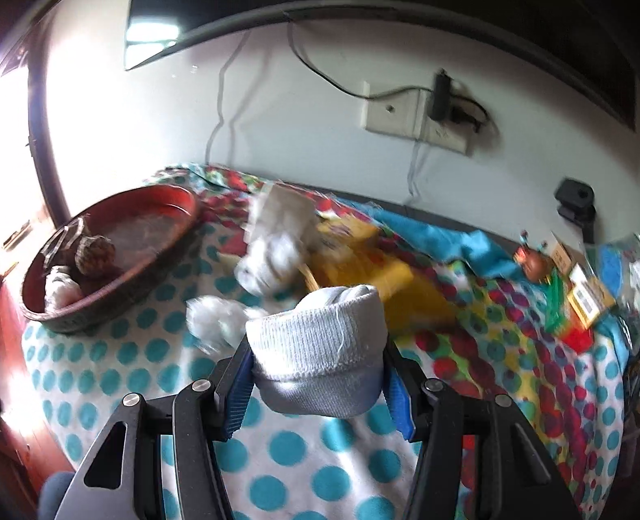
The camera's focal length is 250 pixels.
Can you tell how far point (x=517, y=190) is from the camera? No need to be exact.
~316 mm

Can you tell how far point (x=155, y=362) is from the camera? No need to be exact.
~160 mm

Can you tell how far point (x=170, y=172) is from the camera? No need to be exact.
~444 mm

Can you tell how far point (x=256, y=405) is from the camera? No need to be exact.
~147 mm

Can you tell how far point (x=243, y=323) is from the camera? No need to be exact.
~163 mm

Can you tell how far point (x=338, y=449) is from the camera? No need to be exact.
~124 mm

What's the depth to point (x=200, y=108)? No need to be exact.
~427 mm

